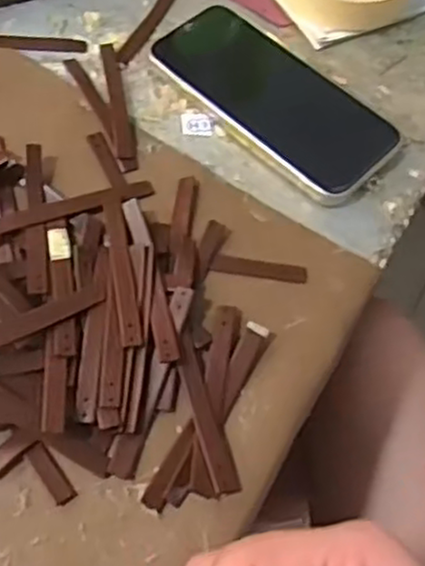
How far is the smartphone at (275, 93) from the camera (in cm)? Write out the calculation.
Edges: (171, 30), (373, 175)
True span across the view ≈ 15.5 cm
Apparent span = sqrt((373 - 171)^2 + (175 - 30)^2) = 249 px
Focal length ≈ 730 px
Distance from the camera = focal length * true span / apparent span = 730 * 15.5 / 249 = 45.4 cm
